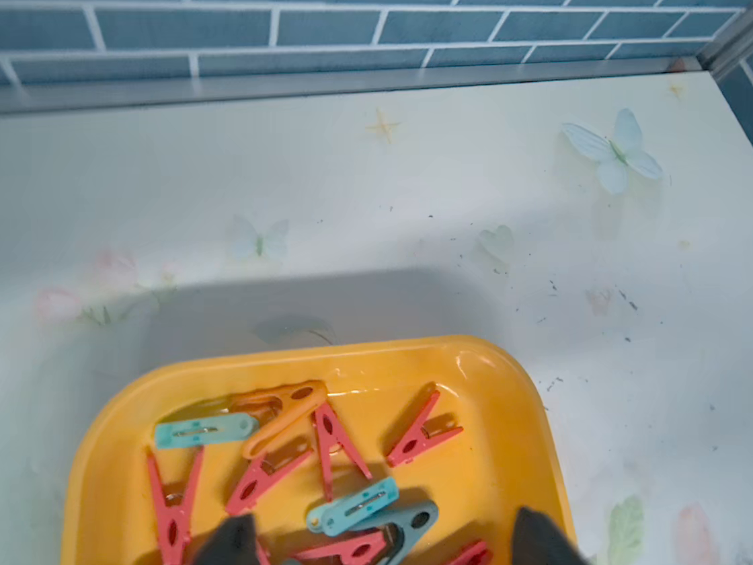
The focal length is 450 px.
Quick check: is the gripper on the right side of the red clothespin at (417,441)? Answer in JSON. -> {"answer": false}
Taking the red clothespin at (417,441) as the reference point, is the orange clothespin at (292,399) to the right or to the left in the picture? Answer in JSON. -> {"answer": "left"}
